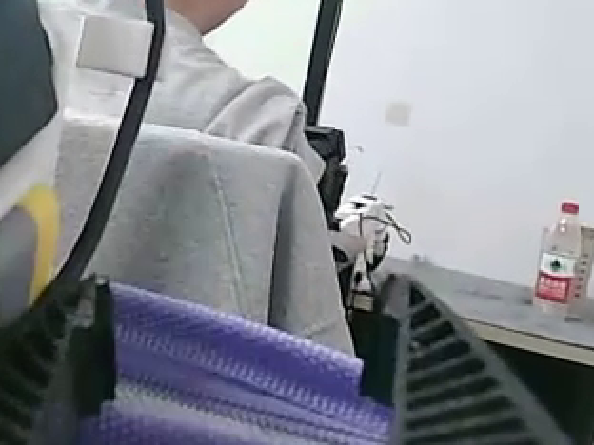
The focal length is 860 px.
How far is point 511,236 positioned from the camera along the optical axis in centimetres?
179.7

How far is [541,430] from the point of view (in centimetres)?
10.0

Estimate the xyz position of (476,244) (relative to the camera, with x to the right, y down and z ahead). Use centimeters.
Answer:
(35.5, 4.1, 181.1)

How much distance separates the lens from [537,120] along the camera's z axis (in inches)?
69.54

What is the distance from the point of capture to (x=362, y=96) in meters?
1.837

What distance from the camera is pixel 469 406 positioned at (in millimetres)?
103

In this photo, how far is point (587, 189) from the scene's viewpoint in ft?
5.748

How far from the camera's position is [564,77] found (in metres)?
1.749

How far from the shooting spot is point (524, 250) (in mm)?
1794

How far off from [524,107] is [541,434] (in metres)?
1.740

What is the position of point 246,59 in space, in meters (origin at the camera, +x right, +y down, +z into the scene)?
(-0.108, -0.359, 1.887)

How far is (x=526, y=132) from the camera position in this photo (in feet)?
5.815

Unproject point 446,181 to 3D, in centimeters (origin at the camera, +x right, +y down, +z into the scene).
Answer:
(30.0, -8.5, 181.5)

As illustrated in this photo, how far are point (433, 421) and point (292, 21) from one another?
1815 millimetres
